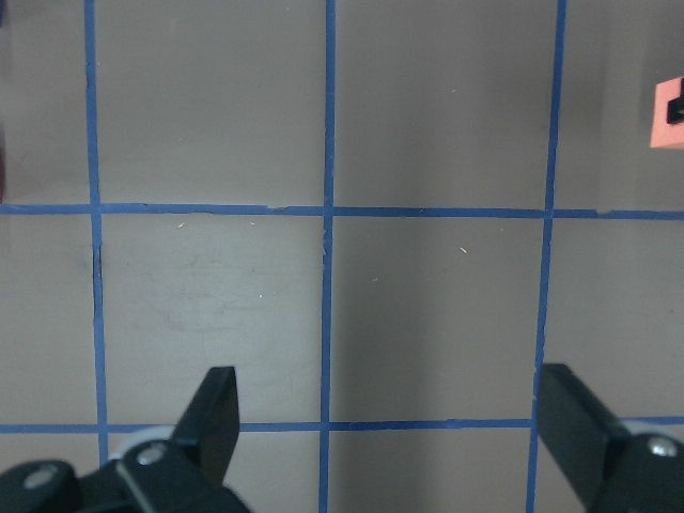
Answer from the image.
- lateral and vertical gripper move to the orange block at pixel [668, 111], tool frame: right: 24.9 cm, up: 10.3 cm
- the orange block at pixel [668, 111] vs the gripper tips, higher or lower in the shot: higher
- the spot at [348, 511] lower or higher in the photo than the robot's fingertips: lower
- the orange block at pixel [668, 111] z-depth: 41.8 cm
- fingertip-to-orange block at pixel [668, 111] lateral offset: right: 24.9 cm
